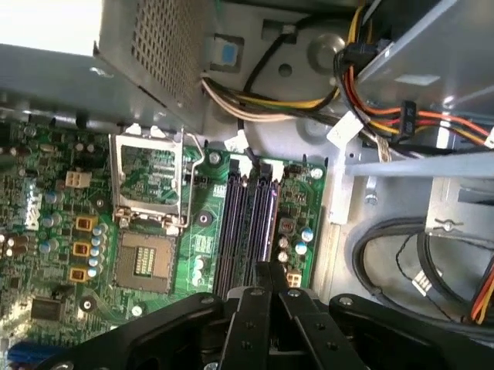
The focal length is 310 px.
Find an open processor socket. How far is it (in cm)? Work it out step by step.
Pixel: (147, 263)
Edge pixels: (117, 258), (174, 266)
Size in the image = sqrt((174 - 117)**2 + (266 - 258)**2) = 58 px
Real size ~ 4.1 cm
Depth = focal length * real size / size in the image = 310 * 4.1 / 58 = 21.9 cm
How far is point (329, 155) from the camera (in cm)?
22.3
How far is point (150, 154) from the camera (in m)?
0.21
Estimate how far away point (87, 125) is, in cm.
21.6
